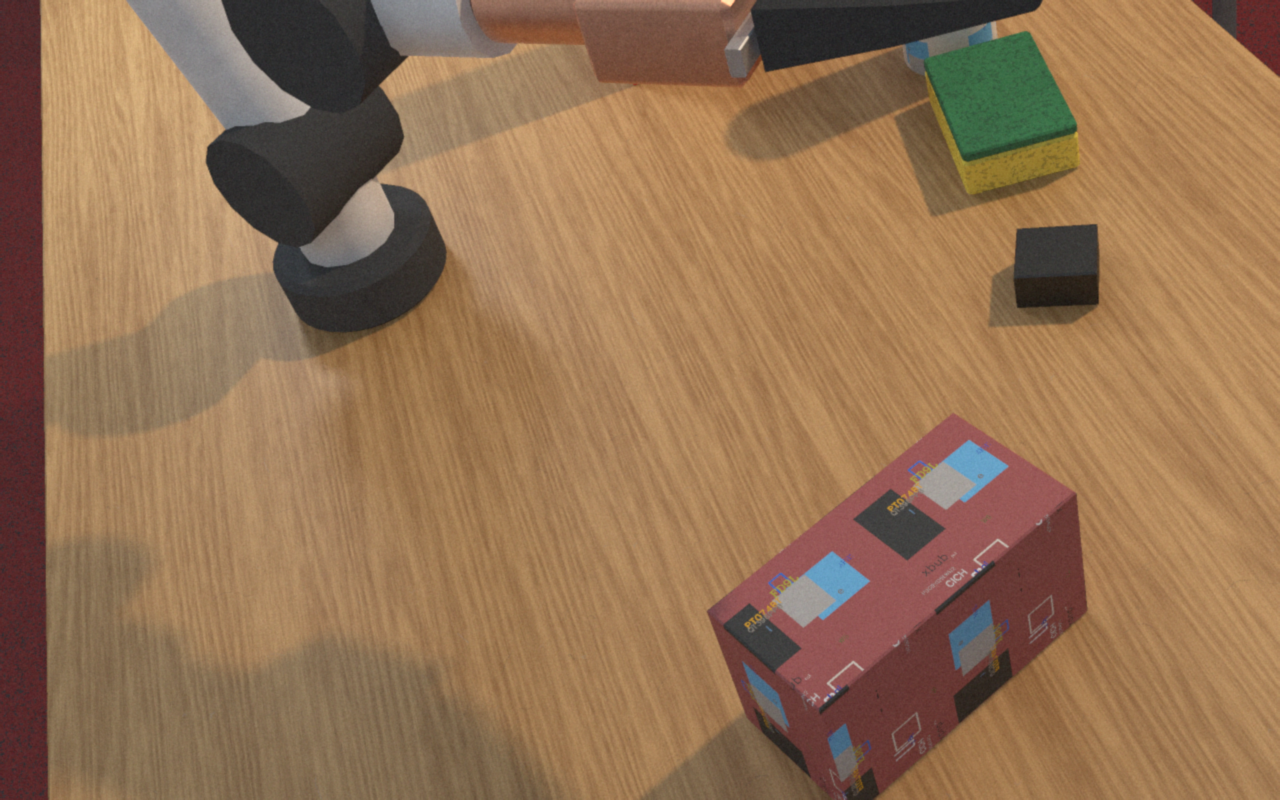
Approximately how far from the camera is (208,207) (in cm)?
100.5

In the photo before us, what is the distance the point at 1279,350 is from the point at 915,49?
11.25 inches

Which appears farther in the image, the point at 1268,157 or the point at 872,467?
the point at 1268,157

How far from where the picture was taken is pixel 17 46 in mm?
2934

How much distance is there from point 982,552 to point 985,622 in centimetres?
3.1

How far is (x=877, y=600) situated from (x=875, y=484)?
55mm

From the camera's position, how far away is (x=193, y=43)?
2.571 feet

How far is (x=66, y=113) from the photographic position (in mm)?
1134

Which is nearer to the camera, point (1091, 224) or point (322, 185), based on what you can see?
point (1091, 224)

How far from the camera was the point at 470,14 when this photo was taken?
0.60 m

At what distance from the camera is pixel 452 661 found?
70.6 cm

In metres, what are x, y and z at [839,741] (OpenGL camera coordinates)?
(0.071, -0.122, -0.571)

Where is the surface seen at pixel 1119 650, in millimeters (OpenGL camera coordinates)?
(188, -98, -625)

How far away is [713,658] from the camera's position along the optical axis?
0.67 metres

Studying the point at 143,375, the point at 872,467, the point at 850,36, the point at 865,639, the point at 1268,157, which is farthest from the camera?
the point at 143,375

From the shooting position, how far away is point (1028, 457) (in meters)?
0.70

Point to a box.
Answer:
(904, 608)

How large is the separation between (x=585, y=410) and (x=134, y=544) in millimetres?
240
